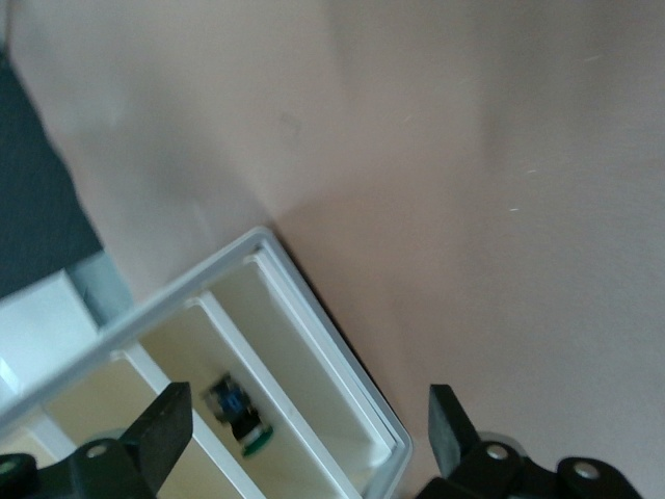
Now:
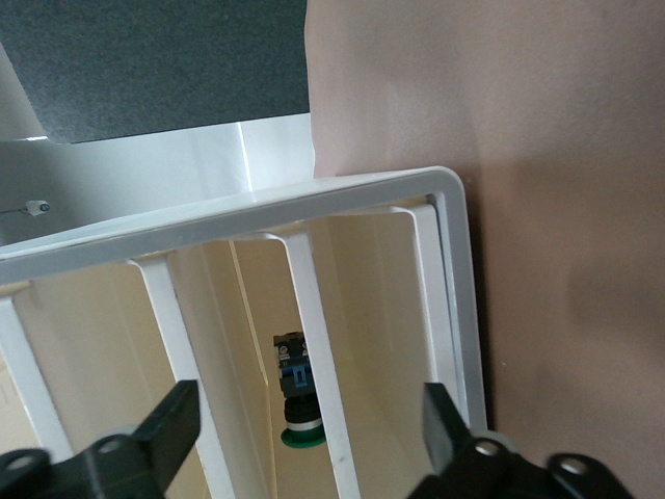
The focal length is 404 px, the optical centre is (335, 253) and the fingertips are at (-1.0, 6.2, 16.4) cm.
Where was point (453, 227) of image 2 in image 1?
[278, 254]
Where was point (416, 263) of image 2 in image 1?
[269, 285]
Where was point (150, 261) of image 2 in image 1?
[128, 346]
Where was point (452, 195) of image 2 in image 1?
[270, 239]
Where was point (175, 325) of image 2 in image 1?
[160, 377]
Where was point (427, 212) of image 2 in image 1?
[262, 253]
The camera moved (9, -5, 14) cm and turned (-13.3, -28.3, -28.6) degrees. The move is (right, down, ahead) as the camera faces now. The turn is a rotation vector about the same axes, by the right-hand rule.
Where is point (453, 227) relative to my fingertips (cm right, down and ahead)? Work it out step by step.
Same point in image 1: (278, 254)
Lens distortion: small
Corrected for the turn = (278, 254) rotated by (13.3, 28.3, 28.6) degrees = (510, 181)
Disparity in x = 510 − 453 = 57 px
Pixels from centre = 510 − 335 = 175 px
Depth = (focal length × move right − pixels from centre × move ahead) ÷ disparity = (404 × 9 − 175 × 14) ÷ 57 = (3636 − 2450) ÷ 57 = 1186 ÷ 57 = 20.8 cm
Right of the camera = (x − centre x) × depth ÷ focal length = (453 − 335) × 20.8 ÷ 404 = 6.1 cm
Down from the camera = (y − centre y) × depth ÷ focal length = (227 − 253) × 20.8 ÷ 404 = -1.3 cm
From the fingertips = (right, down, depth) − fingertips = (6.1, -1.3, 20.8) − (-1.0, 6.2, 16.4) = (7.1, -7.5, 4.4) cm
Between the fingers? no
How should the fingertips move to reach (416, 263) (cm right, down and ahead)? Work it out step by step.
Same point in image 1: (269, 285)
Lens distortion: small
Corrected for the turn = (269, 285) rotated by (13.3, 28.3, 28.6) degrees = (484, 206)
Disparity in x = 484 − 416 = 68 px
Pixels from centre = 484 − 335 = 149 px
Depth = (focal length × move right − pixels from centre × move ahead) ÷ disparity = (404 × 9 − 149 × 14) ÷ 68 = (3636 − 2086) ÷ 68 = 1550 ÷ 68 = 22.8 cm
Right of the camera = (x − centre x) × depth ÷ focal length = (416 − 335) × 22.8 ÷ 404 = 4.6 cm
Down from the camera = (y − centre y) × depth ÷ focal length = (263 − 253) × 22.8 ÷ 404 = 0.6 cm
From the fingertips = (right, down, depth) − fingertips = (4.6, 0.6, 22.8) − (-1.0, 6.2, 16.4) = (5.6, -5.6, 6.4) cm
Between the fingers? no
